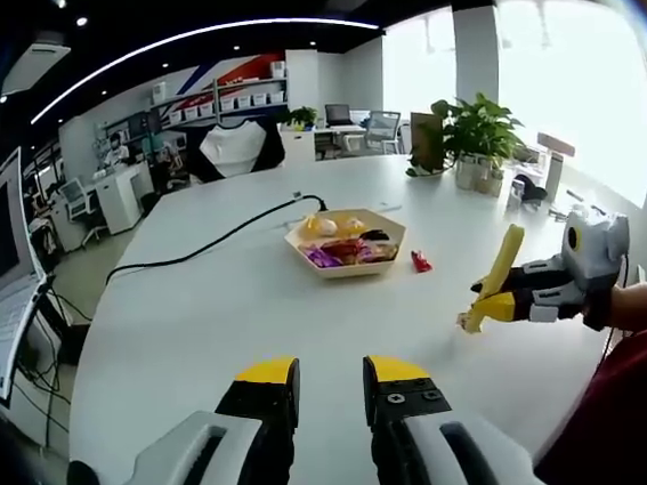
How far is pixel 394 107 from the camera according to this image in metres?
3.39

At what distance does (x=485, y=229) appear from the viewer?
1.585 ft

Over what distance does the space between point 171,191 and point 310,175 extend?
137.25 inches

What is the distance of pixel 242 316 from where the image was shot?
30.7 cm

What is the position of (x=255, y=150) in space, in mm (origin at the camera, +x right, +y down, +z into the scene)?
(-323, -435, 1039)

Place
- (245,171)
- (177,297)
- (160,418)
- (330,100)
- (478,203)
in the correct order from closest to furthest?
(160,418)
(177,297)
(478,203)
(245,171)
(330,100)

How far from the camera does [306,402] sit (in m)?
0.20

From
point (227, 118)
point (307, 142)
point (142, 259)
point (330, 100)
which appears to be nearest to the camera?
point (142, 259)

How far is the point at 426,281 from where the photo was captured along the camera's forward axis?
0.35 m

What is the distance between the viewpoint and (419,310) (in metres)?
0.30

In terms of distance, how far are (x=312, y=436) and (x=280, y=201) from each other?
0.59 meters

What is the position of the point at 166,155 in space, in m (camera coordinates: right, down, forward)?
(-2.617, -1.455, 3.171)

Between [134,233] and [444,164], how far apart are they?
3.25 meters

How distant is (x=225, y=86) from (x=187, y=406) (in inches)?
201.50

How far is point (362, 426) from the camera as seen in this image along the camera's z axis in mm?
175

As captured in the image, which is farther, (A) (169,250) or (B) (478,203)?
(B) (478,203)

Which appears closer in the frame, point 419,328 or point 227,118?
point 419,328

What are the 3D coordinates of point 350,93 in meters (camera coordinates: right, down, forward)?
(0.542, -3.158, 4.338)

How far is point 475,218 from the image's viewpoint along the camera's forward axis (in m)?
0.54

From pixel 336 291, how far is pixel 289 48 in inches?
211.90

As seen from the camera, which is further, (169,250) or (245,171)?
(245,171)

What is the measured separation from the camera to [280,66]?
3.78 meters

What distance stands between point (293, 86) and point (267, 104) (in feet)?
2.14
